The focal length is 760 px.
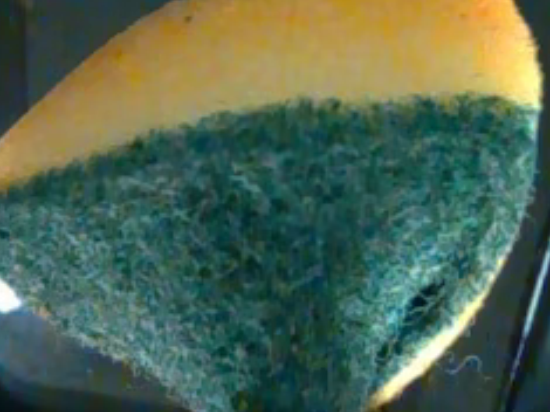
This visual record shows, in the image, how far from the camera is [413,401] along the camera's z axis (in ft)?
0.75

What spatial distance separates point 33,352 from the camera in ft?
0.81

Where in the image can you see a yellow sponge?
(289, 207)

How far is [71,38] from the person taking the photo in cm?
19.2

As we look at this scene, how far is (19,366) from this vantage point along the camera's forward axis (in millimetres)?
249

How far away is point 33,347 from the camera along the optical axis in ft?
0.80
